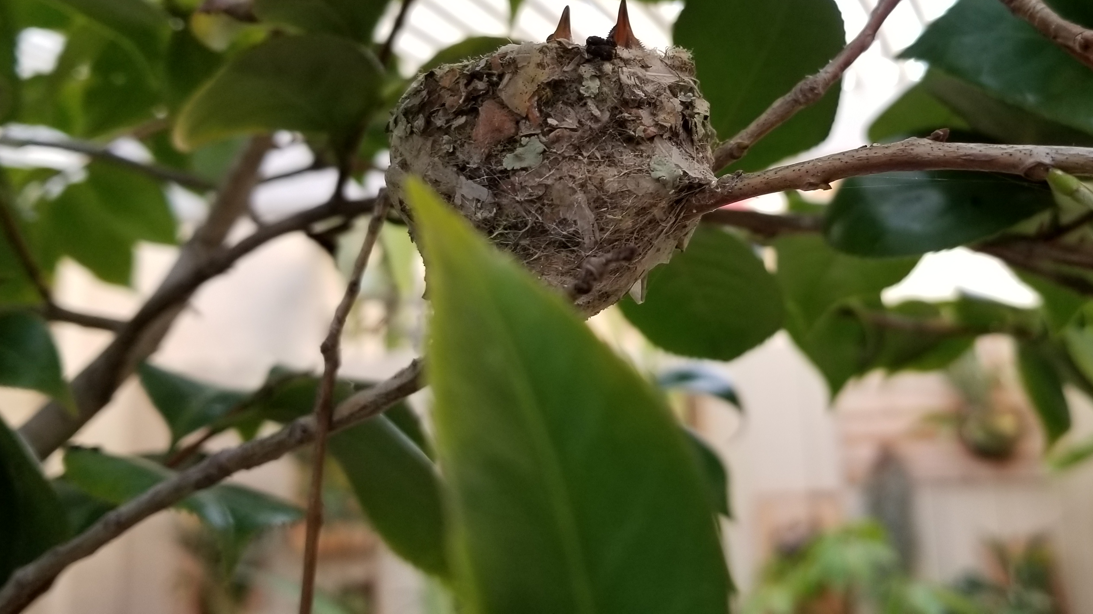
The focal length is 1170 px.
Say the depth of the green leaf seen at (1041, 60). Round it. 20 cm
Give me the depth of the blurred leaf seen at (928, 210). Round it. 21 cm
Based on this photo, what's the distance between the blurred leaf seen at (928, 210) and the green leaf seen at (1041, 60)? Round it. 3 cm
